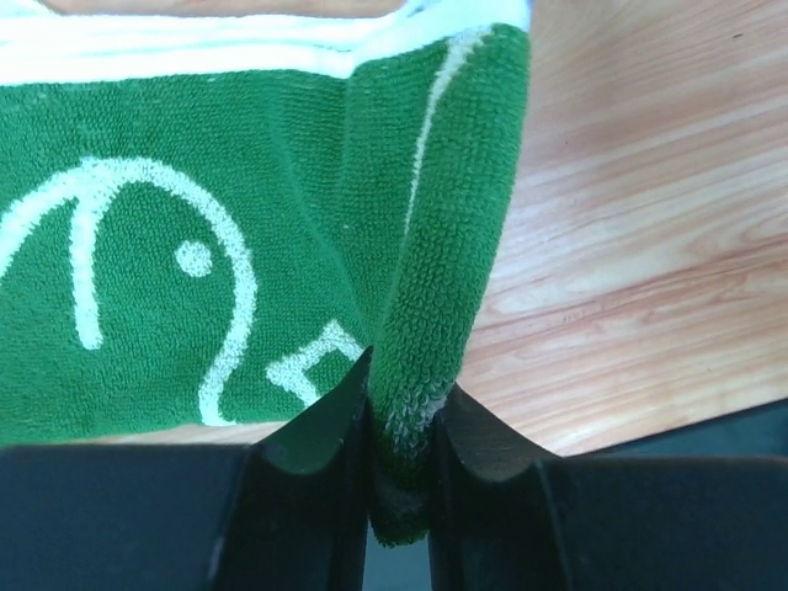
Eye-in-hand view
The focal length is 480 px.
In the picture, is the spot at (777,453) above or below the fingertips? Below.
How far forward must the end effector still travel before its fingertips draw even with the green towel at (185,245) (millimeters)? About 34 mm.
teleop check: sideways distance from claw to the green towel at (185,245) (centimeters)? Left by 7.0 cm.
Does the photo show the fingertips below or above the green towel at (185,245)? Below.
